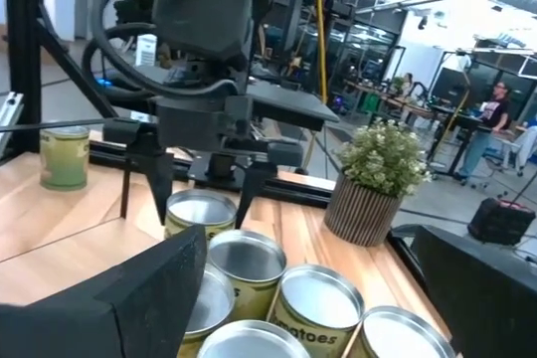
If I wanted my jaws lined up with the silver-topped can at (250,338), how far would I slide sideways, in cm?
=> 3.3 to the left
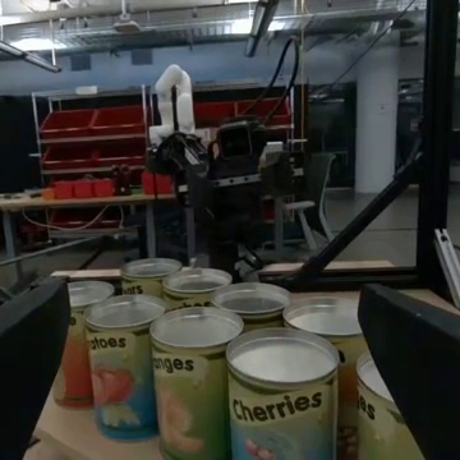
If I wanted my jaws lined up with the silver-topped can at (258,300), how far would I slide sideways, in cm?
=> 4.7 to the right
